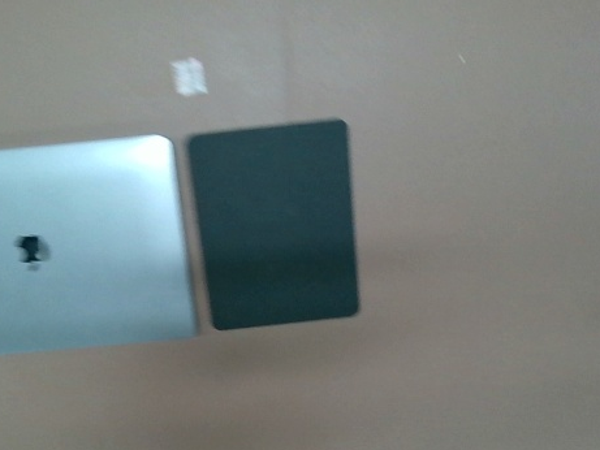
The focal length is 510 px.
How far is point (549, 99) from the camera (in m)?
0.501
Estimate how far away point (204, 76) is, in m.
0.485
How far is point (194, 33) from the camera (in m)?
0.474
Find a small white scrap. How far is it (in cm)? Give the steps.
Pixel: (188, 70)
Edge pixels: (186, 60), (193, 95)
Size in pixels = √((193 − 186)² + (95 − 60)²) = 36 px
Actual size ≈ 3.3 cm
Depth = focal length × actual size / size in pixels = 510 × 3.3 / 36 = 46.8 cm
